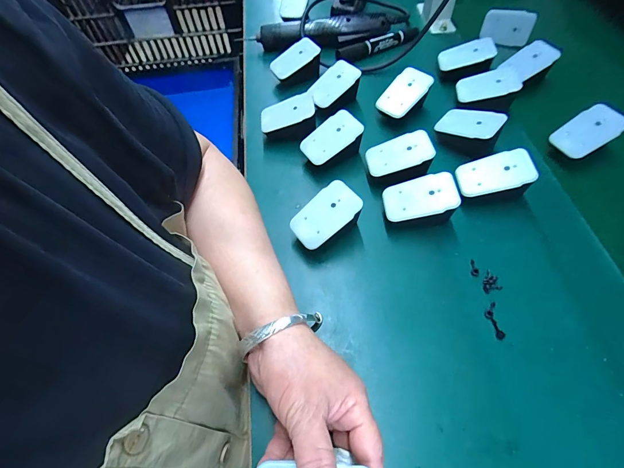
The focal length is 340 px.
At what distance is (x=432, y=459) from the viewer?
0.249 m

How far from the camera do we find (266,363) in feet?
0.719

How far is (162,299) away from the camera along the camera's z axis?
0.191 m

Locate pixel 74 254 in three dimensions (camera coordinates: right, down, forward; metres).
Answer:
(-0.110, 0.009, 0.158)

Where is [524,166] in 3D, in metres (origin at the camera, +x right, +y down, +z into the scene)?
(0.210, -0.067, 0.335)

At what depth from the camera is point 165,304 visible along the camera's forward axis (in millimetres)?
191

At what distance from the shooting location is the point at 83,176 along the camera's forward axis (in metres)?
0.176

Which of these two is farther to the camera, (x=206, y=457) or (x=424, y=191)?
(x=424, y=191)

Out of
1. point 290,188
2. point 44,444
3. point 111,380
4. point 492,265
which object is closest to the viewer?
point 44,444

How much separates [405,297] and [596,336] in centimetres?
15.8

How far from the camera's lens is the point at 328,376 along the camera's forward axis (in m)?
0.215

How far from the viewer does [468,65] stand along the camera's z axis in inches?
17.39

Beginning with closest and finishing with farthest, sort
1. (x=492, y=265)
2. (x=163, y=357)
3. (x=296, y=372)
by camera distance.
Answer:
(x=163, y=357), (x=296, y=372), (x=492, y=265)

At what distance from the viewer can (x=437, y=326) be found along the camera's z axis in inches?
11.81

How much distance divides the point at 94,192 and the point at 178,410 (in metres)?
0.130

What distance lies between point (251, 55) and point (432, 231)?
41.0 centimetres

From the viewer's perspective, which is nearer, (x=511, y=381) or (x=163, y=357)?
(x=163, y=357)

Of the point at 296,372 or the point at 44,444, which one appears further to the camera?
the point at 296,372

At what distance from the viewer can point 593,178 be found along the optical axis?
0.406 metres

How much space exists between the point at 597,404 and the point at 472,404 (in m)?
0.095

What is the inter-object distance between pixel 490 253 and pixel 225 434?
0.923 ft

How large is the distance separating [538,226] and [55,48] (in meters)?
0.409

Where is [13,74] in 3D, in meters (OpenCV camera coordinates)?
(-0.142, -0.075, 0.161)
